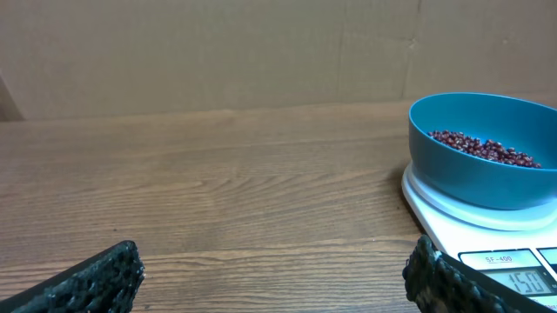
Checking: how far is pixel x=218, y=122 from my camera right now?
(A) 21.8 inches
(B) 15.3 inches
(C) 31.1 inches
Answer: A
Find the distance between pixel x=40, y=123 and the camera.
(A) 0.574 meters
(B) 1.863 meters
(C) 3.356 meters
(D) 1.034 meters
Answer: A
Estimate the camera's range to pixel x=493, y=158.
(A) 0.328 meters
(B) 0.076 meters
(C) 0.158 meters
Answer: A
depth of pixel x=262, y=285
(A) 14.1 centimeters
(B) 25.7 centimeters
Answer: B
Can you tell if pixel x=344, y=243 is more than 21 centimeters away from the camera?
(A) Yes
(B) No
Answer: A
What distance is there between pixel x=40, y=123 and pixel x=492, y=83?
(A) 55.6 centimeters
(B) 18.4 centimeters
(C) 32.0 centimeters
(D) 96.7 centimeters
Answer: D
